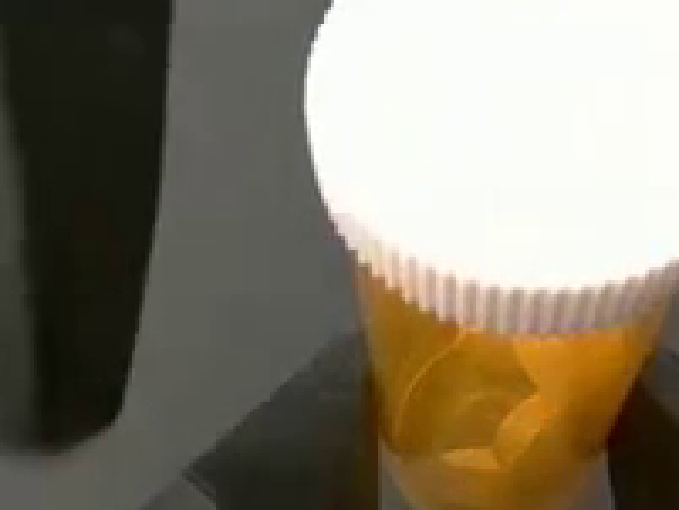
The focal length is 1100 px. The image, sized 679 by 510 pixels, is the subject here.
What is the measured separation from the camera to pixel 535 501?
99 mm

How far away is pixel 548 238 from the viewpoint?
0.061 meters

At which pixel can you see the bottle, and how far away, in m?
(521,234), 0.061 m

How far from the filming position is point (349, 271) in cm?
20.2

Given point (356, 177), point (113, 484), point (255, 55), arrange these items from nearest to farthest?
1. point (356, 177)
2. point (113, 484)
3. point (255, 55)

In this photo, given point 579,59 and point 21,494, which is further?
point 21,494

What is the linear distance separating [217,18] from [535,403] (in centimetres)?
17.3

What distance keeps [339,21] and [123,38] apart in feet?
0.046

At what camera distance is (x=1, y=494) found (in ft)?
0.616

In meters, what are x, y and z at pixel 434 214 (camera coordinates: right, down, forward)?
(0.005, -0.002, 0.062)

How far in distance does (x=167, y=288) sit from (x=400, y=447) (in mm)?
117

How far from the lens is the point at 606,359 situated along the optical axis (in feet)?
0.244

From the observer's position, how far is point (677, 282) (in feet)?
0.205

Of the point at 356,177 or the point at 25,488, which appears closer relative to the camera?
the point at 356,177

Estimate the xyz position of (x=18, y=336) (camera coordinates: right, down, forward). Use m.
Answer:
(-0.019, 0.005, 0.066)

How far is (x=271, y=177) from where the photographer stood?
214 mm

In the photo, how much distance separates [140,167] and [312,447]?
0.080ft

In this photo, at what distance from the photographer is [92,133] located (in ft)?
0.218
